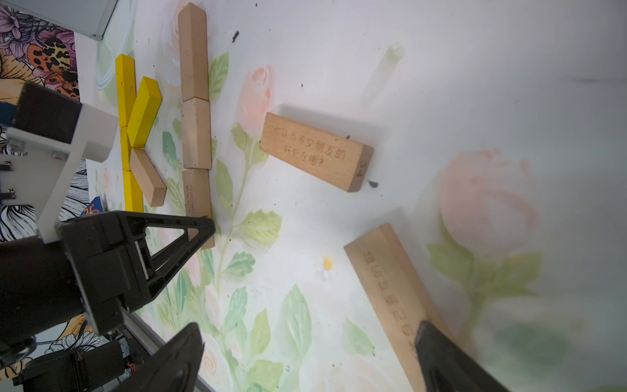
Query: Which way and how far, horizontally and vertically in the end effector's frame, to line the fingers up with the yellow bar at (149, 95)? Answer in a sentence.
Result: You'd move 19.3 centimeters to the left and 7.9 centimeters up.
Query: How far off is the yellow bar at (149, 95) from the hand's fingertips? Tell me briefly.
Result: Approximately 30.8 centimeters.
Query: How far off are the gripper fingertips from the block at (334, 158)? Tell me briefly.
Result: My estimate: 8.1 centimeters.
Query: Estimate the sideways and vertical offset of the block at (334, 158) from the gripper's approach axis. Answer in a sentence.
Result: To line the gripper up with the block at (334, 158) in its own frame, it should move 1.4 centimeters to the right and 5.5 centimeters up.
